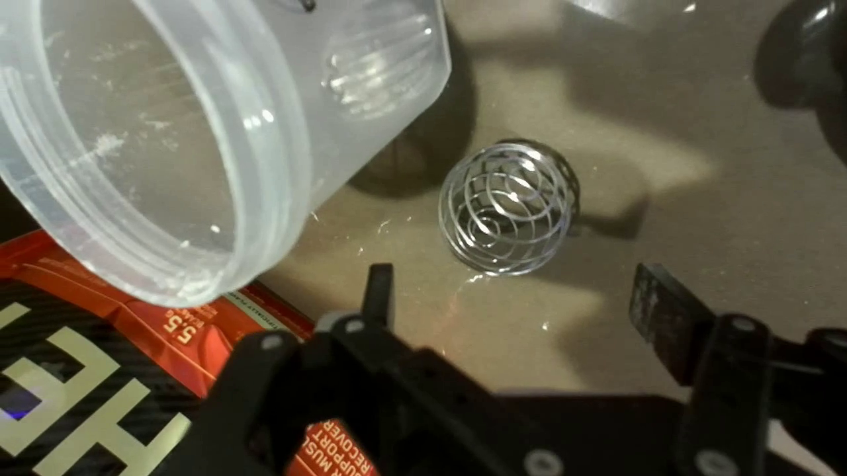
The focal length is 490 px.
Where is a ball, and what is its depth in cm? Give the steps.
Location: (506, 208)
Edge pixels: (480, 150), (541, 266)
Span in the image = √((541 − 480)² + (266 − 150)²) = 131 px
True span ≈ 6.3 cm
Distance = focal length × true span / span in the image = 490 × 6.3 / 131 = 23.6 cm
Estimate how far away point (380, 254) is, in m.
0.274
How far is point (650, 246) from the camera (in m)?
0.205
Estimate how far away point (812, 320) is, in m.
0.192
